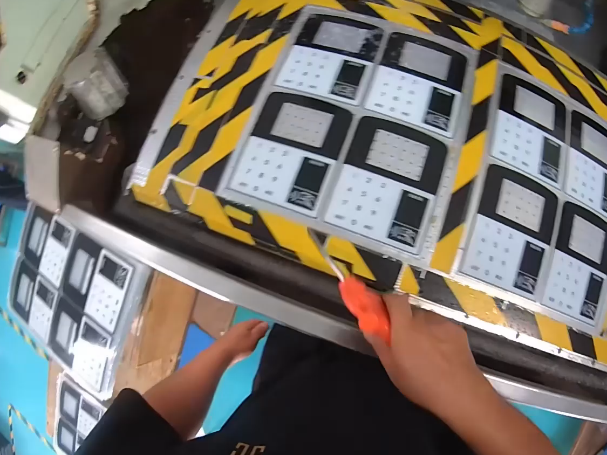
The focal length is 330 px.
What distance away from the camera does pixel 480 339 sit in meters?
0.434

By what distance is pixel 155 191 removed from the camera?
20.47 inches

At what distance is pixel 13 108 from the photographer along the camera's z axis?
752mm

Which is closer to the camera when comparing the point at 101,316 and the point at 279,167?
the point at 279,167

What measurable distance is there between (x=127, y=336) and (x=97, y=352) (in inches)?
3.18

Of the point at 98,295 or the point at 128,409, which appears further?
the point at 98,295

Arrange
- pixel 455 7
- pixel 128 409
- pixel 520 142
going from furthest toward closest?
pixel 455 7, pixel 520 142, pixel 128 409

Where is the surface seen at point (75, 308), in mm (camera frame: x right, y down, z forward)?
(-474, 164, 561)

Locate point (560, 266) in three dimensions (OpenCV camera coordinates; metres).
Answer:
(0.410, 0.058, 0.414)

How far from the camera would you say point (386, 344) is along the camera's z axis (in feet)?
1.009

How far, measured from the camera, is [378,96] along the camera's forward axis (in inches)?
19.48

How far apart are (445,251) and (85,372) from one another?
72.0 centimetres

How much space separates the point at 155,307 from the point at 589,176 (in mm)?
863

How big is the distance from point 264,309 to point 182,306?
379 millimetres

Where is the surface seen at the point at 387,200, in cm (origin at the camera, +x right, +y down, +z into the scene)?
(12.1, -3.9, 47.0)

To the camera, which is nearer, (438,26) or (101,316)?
(438,26)

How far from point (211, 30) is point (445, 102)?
0.451 m

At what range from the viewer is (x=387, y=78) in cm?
49.9

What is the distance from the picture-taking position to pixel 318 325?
405 mm

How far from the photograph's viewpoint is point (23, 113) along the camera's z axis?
2.491 feet

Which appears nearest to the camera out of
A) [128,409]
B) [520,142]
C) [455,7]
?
[128,409]

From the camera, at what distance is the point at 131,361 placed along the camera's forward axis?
585 millimetres

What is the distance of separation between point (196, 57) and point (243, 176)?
273mm
